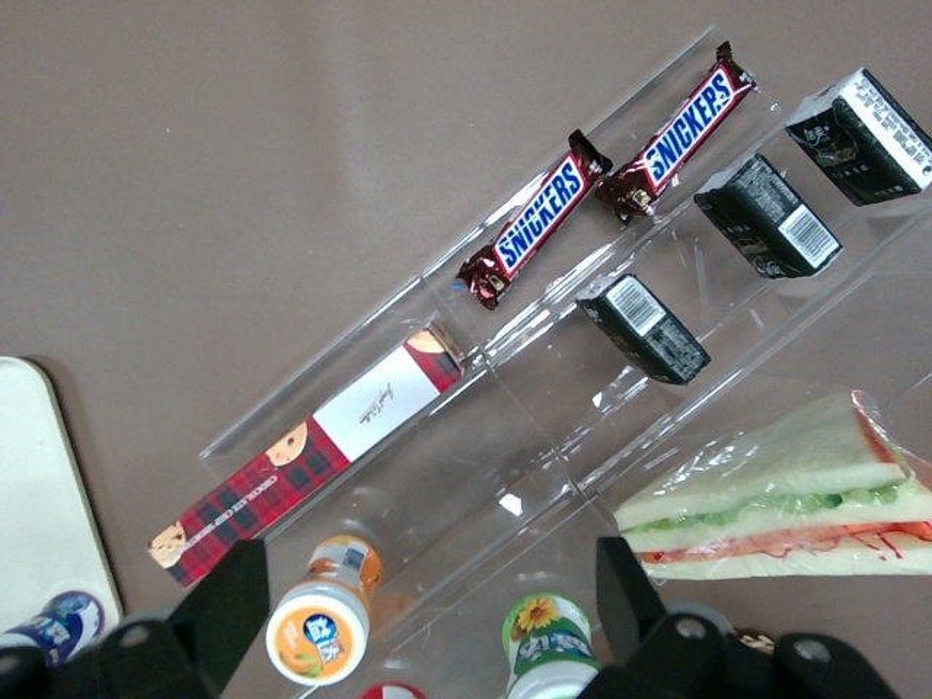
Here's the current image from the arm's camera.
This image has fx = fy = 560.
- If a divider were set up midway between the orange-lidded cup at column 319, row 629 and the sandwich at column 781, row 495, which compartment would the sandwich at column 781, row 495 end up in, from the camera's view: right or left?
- Right
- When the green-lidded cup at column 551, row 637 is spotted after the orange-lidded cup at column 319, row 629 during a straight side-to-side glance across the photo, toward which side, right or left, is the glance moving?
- Right
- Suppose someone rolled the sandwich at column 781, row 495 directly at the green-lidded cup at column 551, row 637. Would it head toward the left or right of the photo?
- Left
